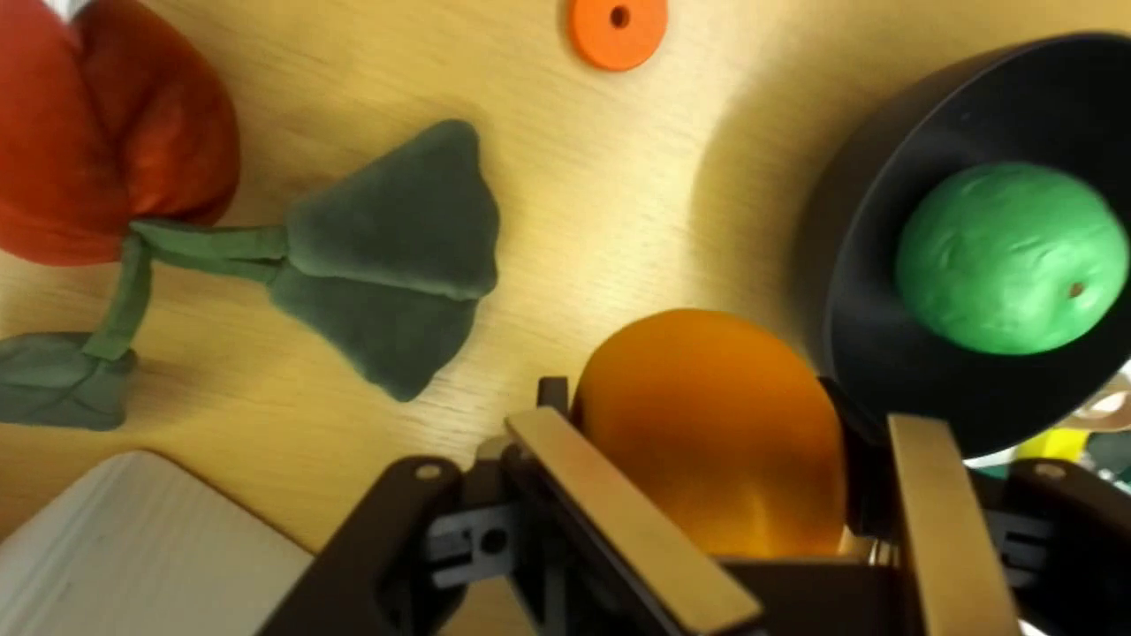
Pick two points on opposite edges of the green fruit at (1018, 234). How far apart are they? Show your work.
Real size ≈ 7.5 cm
Endpoints: (989, 353), (1036, 165)
Size in pixels = sqrt((1036 - 989)^2 + (353 - 165)^2) = 194 px
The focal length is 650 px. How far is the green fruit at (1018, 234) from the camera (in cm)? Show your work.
Distance from the camera = focal length * real size / size in pixels = 650 * 7.5 / 194 = 25.1 cm
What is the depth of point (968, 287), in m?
0.254
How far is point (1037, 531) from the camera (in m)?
0.105
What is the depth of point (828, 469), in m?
0.124
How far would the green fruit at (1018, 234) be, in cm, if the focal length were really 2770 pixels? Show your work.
Distance from the camera = focal length * real size / size in pixels = 2770 * 7.5 / 194 = 107.1 cm
